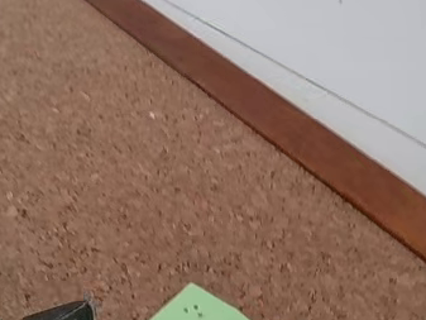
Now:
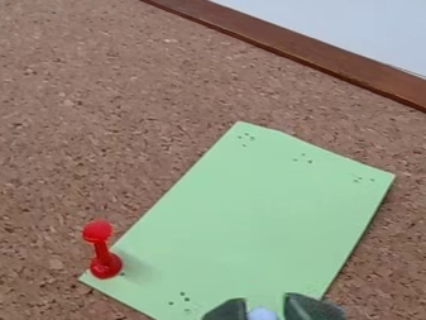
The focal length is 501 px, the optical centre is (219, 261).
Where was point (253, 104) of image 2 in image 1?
[223, 235]
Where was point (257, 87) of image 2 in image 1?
[236, 206]
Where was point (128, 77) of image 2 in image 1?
[89, 175]
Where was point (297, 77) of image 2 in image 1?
[291, 192]
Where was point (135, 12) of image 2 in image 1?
[130, 62]
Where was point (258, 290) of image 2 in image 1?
out of view
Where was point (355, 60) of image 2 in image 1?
[372, 171]
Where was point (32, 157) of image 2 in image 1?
out of view
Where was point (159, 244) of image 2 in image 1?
out of view
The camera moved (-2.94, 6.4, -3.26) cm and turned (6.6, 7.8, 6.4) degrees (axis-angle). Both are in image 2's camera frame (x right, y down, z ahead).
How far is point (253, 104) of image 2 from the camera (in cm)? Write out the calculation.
Match in image 1: (223, 235)
Lens distortion: small
Without the rotation = (223, 235) rotated by (-6.6, -7.8, -6.4) degrees = (155, 296)
Disparity in y = 296 - 104 = 192 px
Pixels from centre = 296 - 261 = 35 px
Depth = (focal length * move down - pixels from centre * move ahead) / disparity = (501 * 6.4 - 35 * (-3.26)) / 192 = (3206.4 - (-114.1)) / 192 = 3320.5 / 192 = 17.3 cm
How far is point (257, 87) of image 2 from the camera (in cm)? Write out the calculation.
Match in image 1: (236, 206)
Lens distortion: small
Without the rotation = (236, 206) rotated by (-6.6, -7.8, -6.4) degrees = (165, 266)
Disparity in y = 266 - 87 = 179 px
Pixels from centre = 266 - 261 = 5 px
Depth = (focal length * move down - pixels from centre * move ahead) / disparity = (501 * 6.4 - 5 * (-3.26)) / 179 = (3206.4 - (-16.3)) / 179 = 3222.7 / 179 = 18.0 cm
